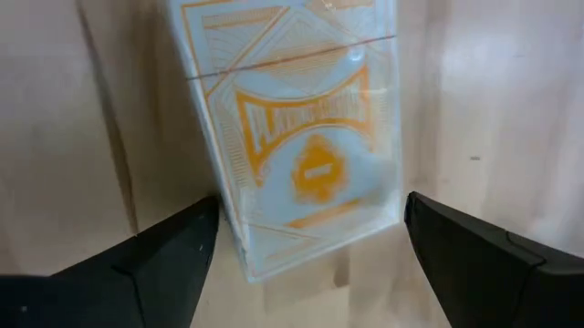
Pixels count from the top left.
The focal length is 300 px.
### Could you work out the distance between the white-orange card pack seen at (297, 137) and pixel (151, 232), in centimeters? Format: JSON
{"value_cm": 5.0}

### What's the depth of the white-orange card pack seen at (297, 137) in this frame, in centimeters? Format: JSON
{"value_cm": 9.4}

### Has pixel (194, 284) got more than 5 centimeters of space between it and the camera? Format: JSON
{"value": true}

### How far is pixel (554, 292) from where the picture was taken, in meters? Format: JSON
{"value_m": 0.054}

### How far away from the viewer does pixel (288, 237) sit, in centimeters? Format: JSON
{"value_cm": 10.6}

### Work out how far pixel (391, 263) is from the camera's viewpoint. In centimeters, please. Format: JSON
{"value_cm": 15.8}

